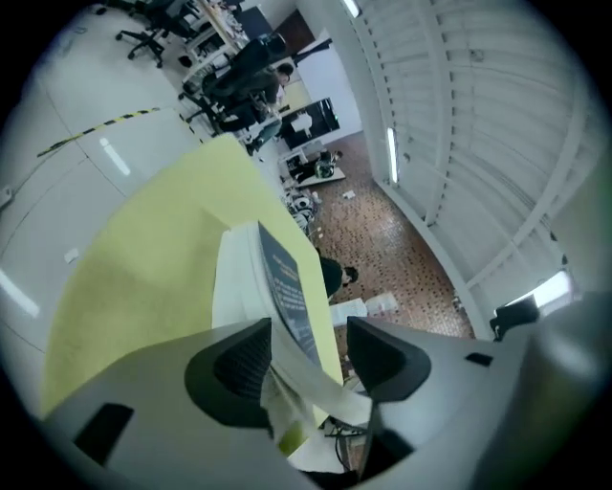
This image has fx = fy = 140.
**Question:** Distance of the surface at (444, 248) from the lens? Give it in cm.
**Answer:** 227.3 centimetres.

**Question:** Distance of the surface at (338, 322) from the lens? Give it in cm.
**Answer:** 203.9 centimetres.

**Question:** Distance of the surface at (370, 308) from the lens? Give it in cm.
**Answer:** 210.3 centimetres.

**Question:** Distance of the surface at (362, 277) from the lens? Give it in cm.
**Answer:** 266.2 centimetres.

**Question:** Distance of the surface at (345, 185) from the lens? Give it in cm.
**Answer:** 439.7 centimetres.

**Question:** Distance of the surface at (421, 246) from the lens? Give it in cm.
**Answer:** 247.1 centimetres.

